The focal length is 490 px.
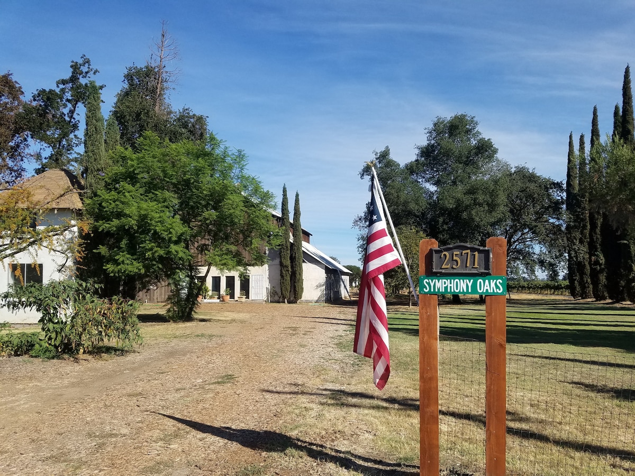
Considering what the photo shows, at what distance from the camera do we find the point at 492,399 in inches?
176

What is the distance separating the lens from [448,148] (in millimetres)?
38344

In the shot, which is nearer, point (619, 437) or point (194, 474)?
point (194, 474)

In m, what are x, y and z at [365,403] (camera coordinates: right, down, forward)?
(0.75, 2.58, 7.67)

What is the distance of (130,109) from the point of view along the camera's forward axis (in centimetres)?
3375

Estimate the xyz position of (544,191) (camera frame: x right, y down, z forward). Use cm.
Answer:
(1797, -370, 3881)

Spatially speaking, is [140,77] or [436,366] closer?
[436,366]

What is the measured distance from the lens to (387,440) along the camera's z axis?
5.94 meters

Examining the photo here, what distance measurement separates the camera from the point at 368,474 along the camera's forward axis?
4.89 m

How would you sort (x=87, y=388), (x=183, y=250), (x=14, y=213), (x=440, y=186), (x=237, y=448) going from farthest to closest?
1. (x=440, y=186)
2. (x=183, y=250)
3. (x=14, y=213)
4. (x=87, y=388)
5. (x=237, y=448)

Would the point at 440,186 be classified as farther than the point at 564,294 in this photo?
No

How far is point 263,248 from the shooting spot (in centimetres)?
3622

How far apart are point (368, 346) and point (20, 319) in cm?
1919

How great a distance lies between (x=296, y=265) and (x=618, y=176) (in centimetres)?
2210

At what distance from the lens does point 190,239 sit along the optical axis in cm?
2059

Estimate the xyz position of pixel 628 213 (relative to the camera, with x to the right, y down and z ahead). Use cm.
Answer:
(1323, -102, 2089)

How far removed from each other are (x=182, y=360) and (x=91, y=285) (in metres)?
2.76

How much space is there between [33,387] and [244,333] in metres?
8.80

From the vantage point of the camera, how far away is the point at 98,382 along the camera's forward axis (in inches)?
369

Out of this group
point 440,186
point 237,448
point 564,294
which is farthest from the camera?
point 564,294

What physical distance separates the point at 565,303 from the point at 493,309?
40295 millimetres

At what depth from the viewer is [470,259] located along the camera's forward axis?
181 inches

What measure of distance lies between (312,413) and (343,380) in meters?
2.53
